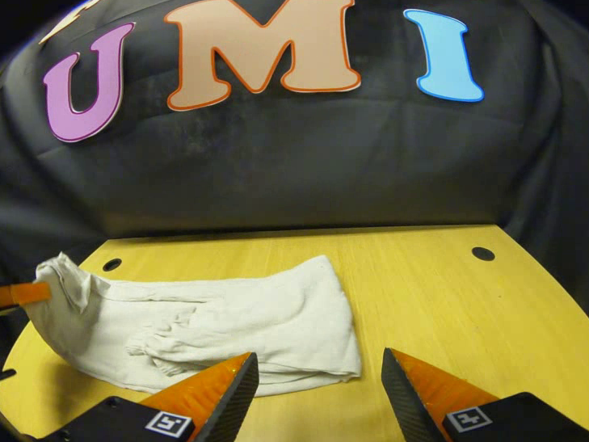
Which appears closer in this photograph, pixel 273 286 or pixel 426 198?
pixel 273 286

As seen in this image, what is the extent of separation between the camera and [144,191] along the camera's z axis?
54.1cm

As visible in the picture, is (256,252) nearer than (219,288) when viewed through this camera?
No

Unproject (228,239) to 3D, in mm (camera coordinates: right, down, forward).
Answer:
(-155, 46, 588)

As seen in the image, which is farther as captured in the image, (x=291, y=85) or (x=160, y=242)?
(x=160, y=242)

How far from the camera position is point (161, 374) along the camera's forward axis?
0.239 m

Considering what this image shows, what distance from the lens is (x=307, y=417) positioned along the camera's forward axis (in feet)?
0.656

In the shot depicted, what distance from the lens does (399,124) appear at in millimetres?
462

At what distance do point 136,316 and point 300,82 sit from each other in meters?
0.546

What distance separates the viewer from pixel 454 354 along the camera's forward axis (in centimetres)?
25.0

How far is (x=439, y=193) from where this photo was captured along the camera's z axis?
0.523m

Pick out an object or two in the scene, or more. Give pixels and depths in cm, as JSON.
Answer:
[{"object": "table", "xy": [446, 315], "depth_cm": 31.9}]

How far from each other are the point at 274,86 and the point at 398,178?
331 mm

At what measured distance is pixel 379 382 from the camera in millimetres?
234

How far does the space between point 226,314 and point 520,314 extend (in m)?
0.479

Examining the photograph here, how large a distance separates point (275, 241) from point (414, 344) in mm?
373

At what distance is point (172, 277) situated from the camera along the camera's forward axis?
46.1cm

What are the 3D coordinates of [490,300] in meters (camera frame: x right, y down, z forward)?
(0.331, 0.145, 0.326)
